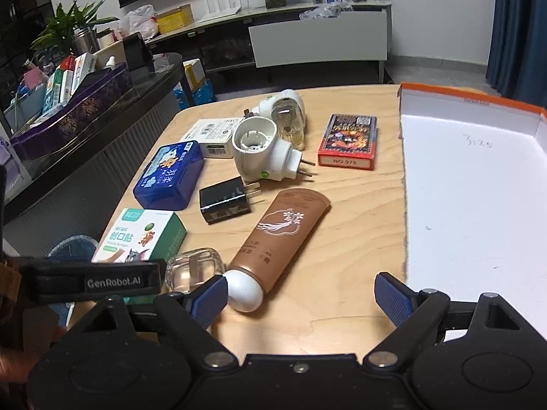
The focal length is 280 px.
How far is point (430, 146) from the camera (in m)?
0.295
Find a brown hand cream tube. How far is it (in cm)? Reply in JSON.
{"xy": [295, 209], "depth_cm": 23.2}
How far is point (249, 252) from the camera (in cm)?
19.7
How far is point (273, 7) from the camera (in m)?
1.108
